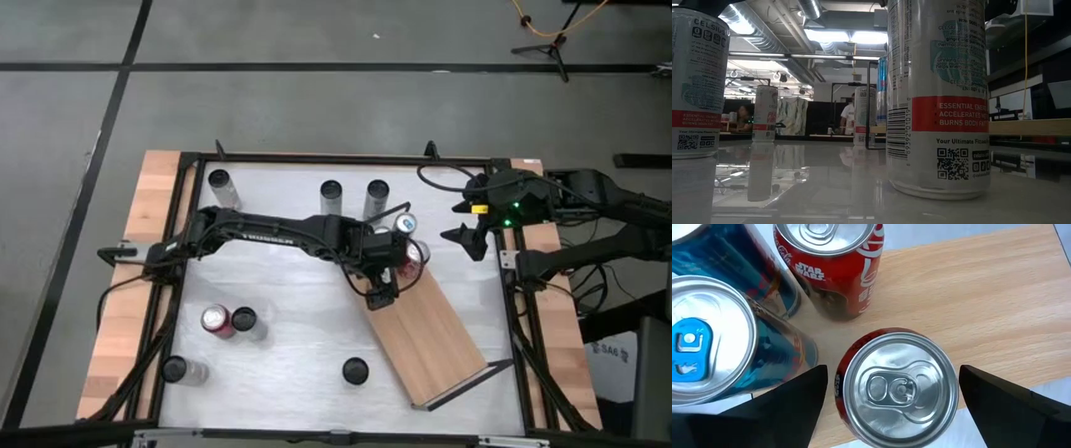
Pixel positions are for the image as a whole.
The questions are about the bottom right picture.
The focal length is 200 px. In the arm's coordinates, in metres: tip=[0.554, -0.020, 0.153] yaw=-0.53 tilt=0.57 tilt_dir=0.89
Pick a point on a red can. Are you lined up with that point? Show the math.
Red can: pixel (897, 387)
Going straight down, the gripper lands at: (892, 373)
Gap right in the image ≈ 0.000 m
Gap up in the image ≈ -0.007 m
Image right, in the arm's axes = (cos(yaw), sin(yaw)) = (cos(-0.53), sin(-0.53)) = (0.863, -0.506)
Image up, in the arm's axes = (-sin(yaw), cos(yaw)) = (0.506, 0.863)
Move = gap right × image right + gap up × image up = 0.000 × (0.863, -0.506) + (-0.007) × (0.506, 0.863) = (-0.004, -0.006) m
Target = tip + move = (0.554, -0.020) + (-0.004, -0.006) = (0.550, -0.026) m
Distance to move = √((-0.004)² + (-0.006)²) = 0.007 m
Lined up (within 0.02 m)? 0.007 < 0.02, so yes
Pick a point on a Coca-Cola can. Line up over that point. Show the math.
Coca-Cola can: pixel (836, 267)
Going straight down, the gripper lands at: (892, 373)
Gap right in the image ≈ -0.031 m
Gap up in the image ≈ 0.056 m
Image right, in the arm's axes = (cos(yaw), sin(yaw)) = (cos(-0.53), sin(-0.53)) = (0.863, -0.506)
Image up, in the arm's axes = (-sin(yaw), cos(yaw)) = (0.506, 0.863)
Move = gap right × image right + gap up × image up = -0.031 × (0.863, -0.506) + 0.056 × (0.506, 0.863) = (0.002, 0.064) m
Target = tip + move = (0.554, -0.020) + (0.002, 0.064) = (0.556, 0.044) m
Distance to move = √(0.002² + 0.064²) = 0.064 m
Lined up before the move (within 0.02 m)? 0.064 ≥ 0.02, so no
